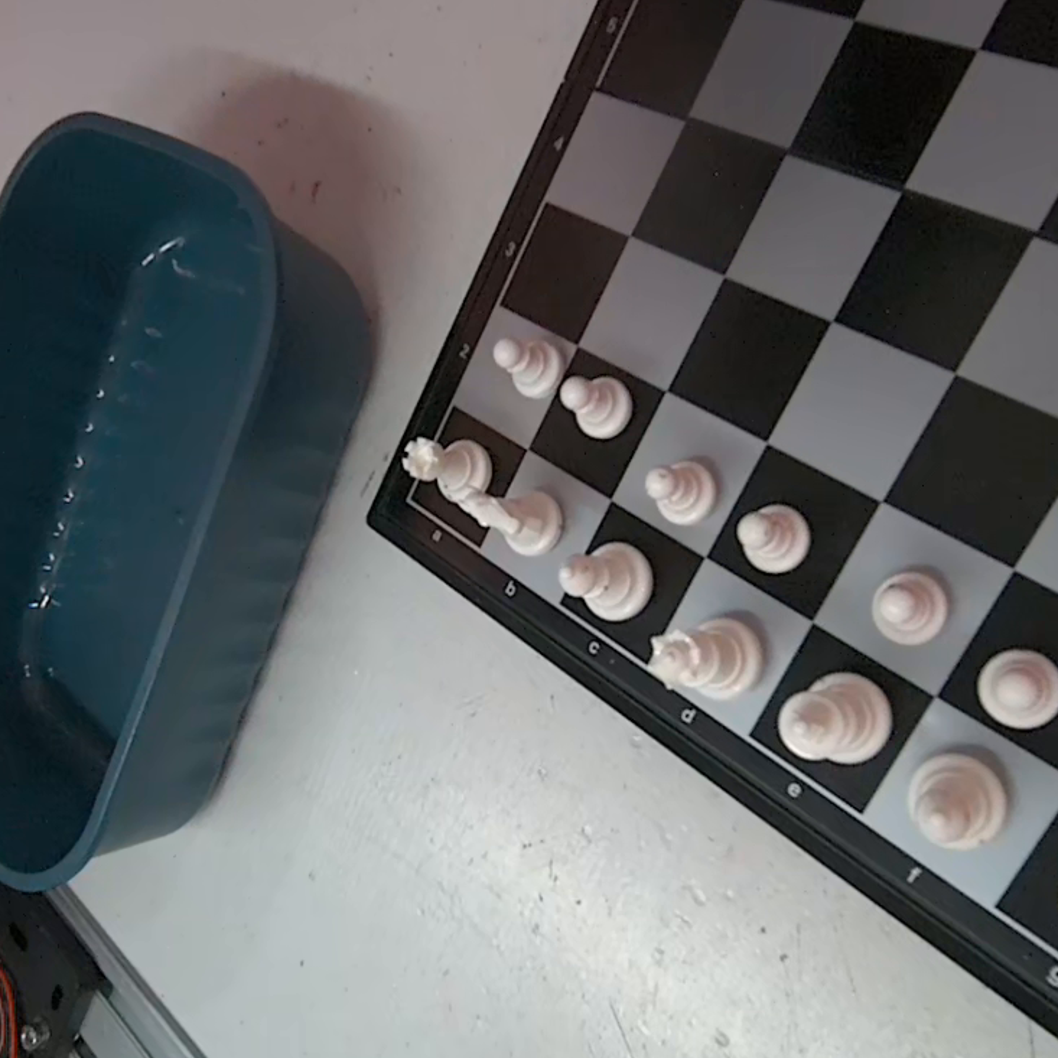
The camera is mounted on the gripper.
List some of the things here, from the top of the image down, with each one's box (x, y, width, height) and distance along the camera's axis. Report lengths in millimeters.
white chess piece: [491, 336, 75, 65], 281 mm
white chess piece: [559, 377, 75, 62], 268 mm
white chess piece: [644, 459, 75, 66], 252 mm
white chess piece: [735, 504, 75, 70], 241 mm
white chess piece: [560, 543, 92, 79], 262 mm
white chess piece: [872, 569, 79, 76], 220 mm
white chess piece: [648, 615, 118, 85], 241 mm
white chess piece: [777, 673, 115, 92], 206 mm
white chess piece: [908, 752, 101, 98], 202 mm

